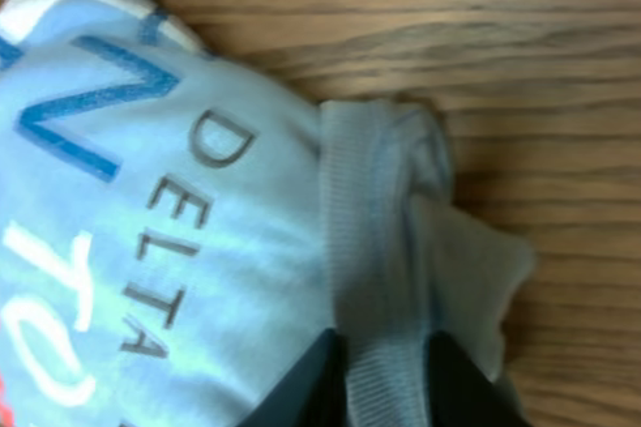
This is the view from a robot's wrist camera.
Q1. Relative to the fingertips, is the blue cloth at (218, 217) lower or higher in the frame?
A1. higher

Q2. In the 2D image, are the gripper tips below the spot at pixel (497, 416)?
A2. no

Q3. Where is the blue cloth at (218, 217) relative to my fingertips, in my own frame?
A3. 4.0 cm to the left, 2.3 cm up and 2.0 cm forward

